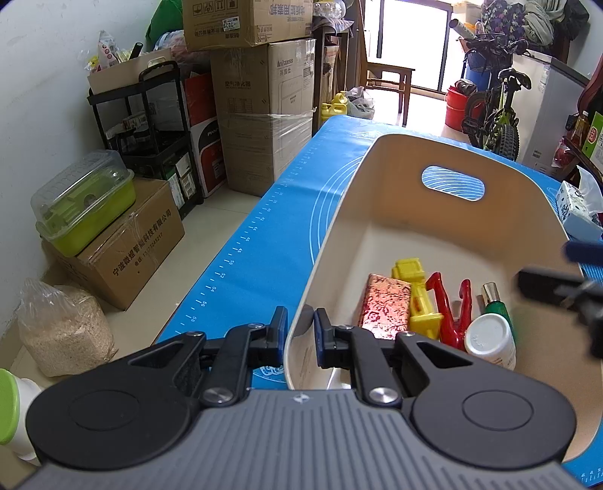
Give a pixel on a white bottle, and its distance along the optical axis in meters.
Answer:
(490, 339), 0.164 meters

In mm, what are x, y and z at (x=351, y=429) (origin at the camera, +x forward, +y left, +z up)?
(49, -10, -37)

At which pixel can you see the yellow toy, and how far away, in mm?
(417, 298), 208 mm

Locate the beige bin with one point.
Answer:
(528, 211)

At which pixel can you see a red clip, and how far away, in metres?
[450,332], 0.199 metres

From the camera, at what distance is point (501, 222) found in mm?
278

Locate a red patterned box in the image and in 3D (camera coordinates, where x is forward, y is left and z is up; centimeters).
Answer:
[384,302], at (20.1, -6.0, -4.0)

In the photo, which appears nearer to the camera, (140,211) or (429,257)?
(429,257)

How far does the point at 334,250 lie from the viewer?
176 mm

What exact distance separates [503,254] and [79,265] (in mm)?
928

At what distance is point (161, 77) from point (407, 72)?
153.2 centimetres

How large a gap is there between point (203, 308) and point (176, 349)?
7.42 inches

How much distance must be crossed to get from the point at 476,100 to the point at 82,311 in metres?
2.040

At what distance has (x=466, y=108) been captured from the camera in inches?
54.74

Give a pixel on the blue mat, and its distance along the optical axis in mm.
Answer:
[264,241], 322 mm

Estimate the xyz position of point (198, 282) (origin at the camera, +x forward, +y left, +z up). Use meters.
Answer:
(0.279, 0.109, -0.036)

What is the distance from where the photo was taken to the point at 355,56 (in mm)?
1593

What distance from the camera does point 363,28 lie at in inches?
55.07

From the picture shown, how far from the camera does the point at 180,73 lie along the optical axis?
2.546 feet

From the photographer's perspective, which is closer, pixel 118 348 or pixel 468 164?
pixel 468 164

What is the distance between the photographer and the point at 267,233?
33.1 centimetres

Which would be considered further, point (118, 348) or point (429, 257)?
point (118, 348)

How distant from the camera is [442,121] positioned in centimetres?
193.6
